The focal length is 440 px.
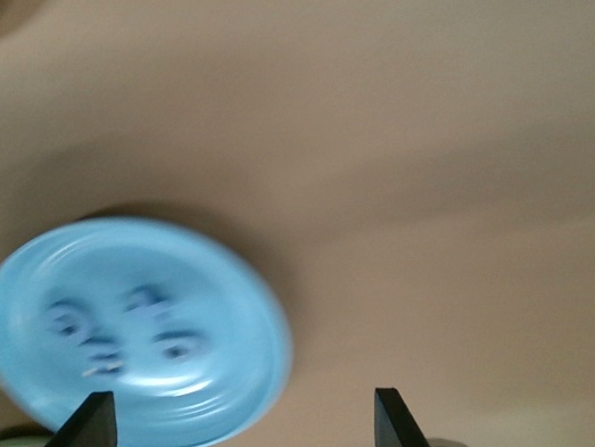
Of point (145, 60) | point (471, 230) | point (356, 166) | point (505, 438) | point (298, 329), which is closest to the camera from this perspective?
point (145, 60)

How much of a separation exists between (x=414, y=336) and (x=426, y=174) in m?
0.12

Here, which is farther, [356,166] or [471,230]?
[471,230]

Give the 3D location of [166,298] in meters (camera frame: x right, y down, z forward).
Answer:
(-0.087, 0.050, 0.289)

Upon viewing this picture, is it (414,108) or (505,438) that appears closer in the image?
(414,108)

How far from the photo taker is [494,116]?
254mm

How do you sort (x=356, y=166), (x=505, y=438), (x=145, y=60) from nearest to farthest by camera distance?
(x=145, y=60) < (x=356, y=166) < (x=505, y=438)

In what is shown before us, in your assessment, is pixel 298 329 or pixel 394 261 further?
pixel 298 329

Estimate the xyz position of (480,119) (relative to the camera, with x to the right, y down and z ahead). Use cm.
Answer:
(10.3, -5.8, 25.5)

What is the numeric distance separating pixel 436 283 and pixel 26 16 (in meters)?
0.29

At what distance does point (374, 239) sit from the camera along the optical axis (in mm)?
285

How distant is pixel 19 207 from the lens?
0.26 m

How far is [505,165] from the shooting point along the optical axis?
268 mm

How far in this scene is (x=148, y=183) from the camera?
0.851 feet

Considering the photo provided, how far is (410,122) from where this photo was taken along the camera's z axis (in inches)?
9.98

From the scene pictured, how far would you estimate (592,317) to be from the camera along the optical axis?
323 mm

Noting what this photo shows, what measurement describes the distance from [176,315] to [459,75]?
0.23 meters

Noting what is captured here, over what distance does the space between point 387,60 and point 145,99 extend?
0.13 meters

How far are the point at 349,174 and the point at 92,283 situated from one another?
18.0cm

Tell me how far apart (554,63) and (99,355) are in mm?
340

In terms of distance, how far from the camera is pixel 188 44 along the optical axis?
0.23 metres

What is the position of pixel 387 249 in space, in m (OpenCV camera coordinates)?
(0.058, 0.017, 0.289)

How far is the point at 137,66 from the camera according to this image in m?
0.23
